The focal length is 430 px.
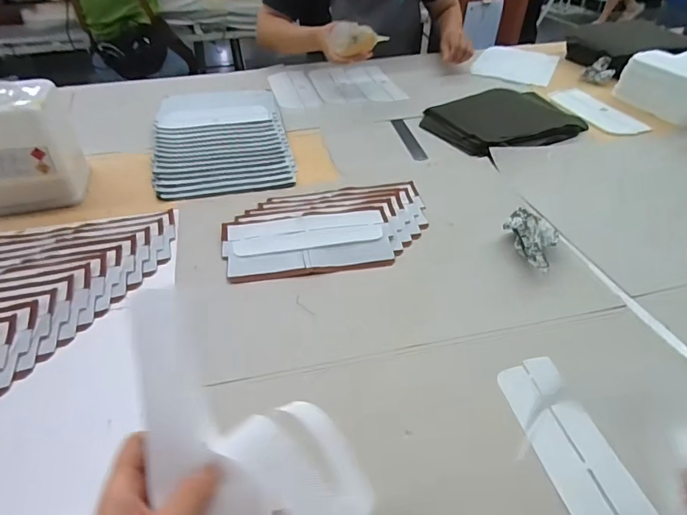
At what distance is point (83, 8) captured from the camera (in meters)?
1.66

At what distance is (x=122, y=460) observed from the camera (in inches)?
10.01

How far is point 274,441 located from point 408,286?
0.33 metres

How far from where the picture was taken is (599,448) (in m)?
0.40

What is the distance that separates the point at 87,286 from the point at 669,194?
934 mm

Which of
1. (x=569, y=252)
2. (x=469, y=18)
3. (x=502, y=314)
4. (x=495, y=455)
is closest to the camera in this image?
(x=495, y=455)

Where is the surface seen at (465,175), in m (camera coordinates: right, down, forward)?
(0.216, -0.144, 0.774)

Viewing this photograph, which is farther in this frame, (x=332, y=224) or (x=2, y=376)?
(x=332, y=224)

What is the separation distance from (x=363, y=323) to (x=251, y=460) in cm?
26.1

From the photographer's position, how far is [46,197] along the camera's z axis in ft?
2.20

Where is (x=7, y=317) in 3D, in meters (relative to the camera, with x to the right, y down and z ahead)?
(-0.402, 0.071, 0.502)

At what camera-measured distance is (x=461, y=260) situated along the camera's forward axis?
1.999 feet

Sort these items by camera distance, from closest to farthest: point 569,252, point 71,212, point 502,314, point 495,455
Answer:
point 495,455, point 502,314, point 569,252, point 71,212

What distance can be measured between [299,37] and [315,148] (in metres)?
0.38

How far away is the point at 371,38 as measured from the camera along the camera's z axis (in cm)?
97.7

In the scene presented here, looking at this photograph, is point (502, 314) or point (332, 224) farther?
point (332, 224)

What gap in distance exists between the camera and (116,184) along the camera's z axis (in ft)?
2.42

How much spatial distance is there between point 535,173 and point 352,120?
15.27 inches

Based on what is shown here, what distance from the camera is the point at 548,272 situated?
1.915 feet

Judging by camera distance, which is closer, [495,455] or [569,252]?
[495,455]

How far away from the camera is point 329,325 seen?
50.2 cm

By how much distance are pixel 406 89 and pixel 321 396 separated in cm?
88.0

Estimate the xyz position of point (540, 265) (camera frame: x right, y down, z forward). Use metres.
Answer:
(0.262, 0.011, 0.585)
